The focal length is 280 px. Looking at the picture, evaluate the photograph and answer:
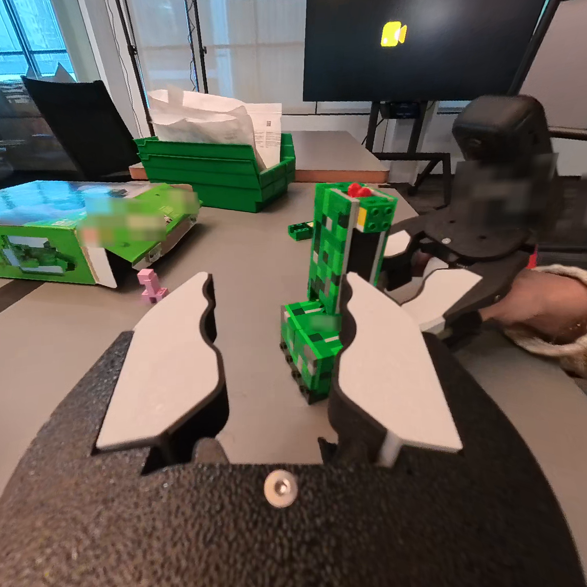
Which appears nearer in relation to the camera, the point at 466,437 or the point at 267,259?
the point at 466,437

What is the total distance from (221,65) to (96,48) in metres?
1.392

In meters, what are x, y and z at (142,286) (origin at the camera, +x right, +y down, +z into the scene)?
(-0.195, -0.008, 0.346)

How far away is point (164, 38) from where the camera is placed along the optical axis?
327.2 cm

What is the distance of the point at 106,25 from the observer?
3084 millimetres

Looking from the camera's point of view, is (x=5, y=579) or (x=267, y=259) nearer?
(x=5, y=579)

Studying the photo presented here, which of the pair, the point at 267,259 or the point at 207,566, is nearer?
the point at 207,566

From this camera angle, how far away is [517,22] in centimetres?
215.4

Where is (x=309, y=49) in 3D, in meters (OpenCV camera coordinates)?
(0.115, -1.930, 2.243)

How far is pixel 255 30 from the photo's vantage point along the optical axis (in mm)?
3247

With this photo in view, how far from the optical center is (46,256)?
323 millimetres

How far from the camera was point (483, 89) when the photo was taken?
2361 mm

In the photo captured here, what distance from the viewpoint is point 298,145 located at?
46.92 inches

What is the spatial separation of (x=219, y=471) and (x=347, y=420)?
0.035 m

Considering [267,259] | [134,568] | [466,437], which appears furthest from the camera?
[267,259]

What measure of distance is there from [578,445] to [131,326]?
1.239 feet

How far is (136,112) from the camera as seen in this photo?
141.70 inches

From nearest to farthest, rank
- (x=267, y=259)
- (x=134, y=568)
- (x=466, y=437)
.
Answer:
(x=134, y=568) < (x=466, y=437) < (x=267, y=259)

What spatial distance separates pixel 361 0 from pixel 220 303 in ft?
9.321

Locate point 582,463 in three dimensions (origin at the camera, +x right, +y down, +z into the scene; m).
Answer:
(0.183, 0.109, 0.190)

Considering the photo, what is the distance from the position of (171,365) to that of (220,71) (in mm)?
4464

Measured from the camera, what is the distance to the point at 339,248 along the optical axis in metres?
0.177

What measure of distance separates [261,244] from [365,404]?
1.332ft
